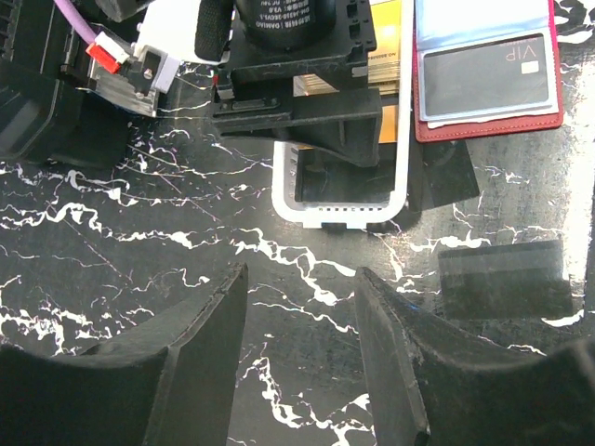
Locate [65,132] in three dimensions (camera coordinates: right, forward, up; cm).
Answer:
(-20.7, 36.2, 8.1)

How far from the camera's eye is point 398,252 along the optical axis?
321 millimetres

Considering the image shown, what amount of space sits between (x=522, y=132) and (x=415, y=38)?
11.5cm

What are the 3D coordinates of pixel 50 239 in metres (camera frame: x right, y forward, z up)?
(-0.297, 0.485, -0.020)

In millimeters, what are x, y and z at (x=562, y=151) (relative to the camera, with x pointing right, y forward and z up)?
(192, 284, 51)

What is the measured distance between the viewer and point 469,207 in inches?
11.99

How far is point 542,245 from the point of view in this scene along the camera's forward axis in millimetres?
282

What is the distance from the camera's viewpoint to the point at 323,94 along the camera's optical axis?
24.0 cm

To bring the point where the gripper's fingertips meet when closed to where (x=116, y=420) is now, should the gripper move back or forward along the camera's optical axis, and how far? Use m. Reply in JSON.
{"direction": "back", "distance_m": 0.095}

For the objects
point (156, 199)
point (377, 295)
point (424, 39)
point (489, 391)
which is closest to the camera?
point (489, 391)

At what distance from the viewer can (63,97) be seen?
352 millimetres

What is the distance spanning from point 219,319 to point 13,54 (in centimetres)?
34.5

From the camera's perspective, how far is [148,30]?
0.238 metres

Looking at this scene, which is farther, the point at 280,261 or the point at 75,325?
the point at 75,325

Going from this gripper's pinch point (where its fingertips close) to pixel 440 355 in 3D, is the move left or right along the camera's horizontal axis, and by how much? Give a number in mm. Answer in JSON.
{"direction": "right", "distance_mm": 23}

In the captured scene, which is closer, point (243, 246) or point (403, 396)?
point (403, 396)

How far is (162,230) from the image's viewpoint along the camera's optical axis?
16.51 inches

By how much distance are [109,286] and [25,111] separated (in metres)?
0.193

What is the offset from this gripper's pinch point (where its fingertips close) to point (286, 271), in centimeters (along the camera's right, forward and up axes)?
(-1.0, 20.8, -2.4)

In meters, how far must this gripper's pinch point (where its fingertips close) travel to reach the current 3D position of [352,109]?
0.123

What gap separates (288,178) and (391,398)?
10.25 inches

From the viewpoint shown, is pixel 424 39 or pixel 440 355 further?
pixel 424 39

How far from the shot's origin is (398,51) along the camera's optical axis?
12.51 inches

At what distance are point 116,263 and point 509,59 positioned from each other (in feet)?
1.369

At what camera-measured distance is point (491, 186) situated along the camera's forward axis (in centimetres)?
30.0

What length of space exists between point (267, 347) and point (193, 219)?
0.146 metres

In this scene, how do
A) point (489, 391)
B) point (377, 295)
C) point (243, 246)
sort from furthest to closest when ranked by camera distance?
point (243, 246) > point (377, 295) > point (489, 391)
